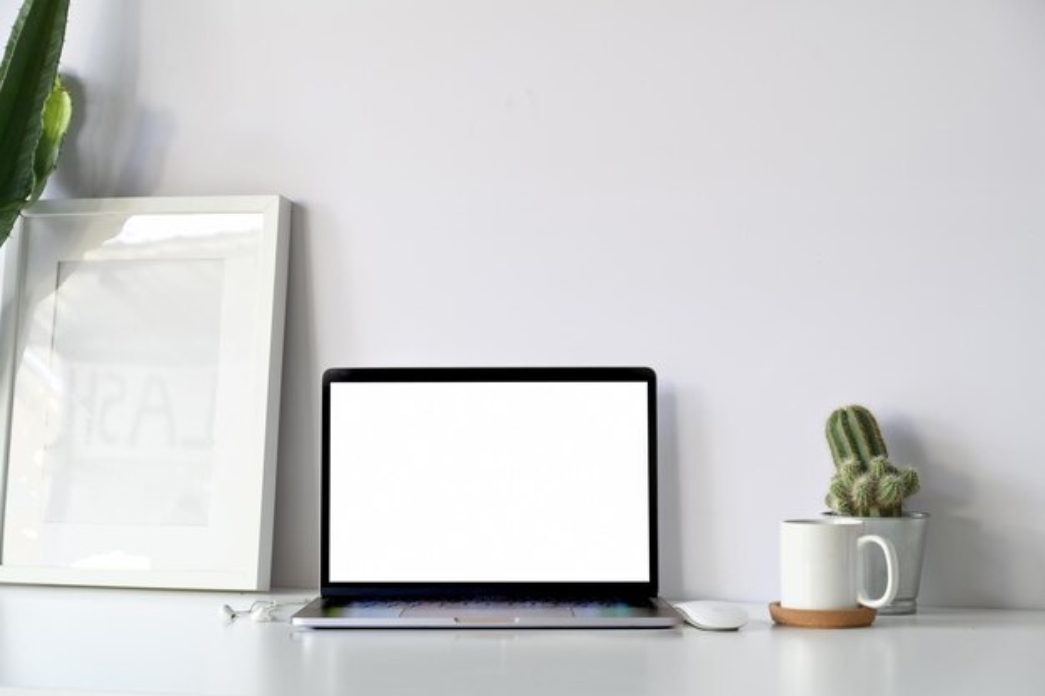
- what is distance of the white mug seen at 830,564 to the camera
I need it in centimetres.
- The white mug seen at 830,564 is at a depth of 152cm.
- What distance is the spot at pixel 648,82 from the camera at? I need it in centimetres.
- Looking through the camera, the spot at pixel 648,82 is about 175cm away.
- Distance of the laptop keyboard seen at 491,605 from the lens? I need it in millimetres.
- The camera sees the laptop keyboard seen at 491,605 at a depth of 1614mm.
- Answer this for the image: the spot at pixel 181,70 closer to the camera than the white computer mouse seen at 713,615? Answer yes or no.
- No
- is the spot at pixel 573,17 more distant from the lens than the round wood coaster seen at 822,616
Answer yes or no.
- Yes
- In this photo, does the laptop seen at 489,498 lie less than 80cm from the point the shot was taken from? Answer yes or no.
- No
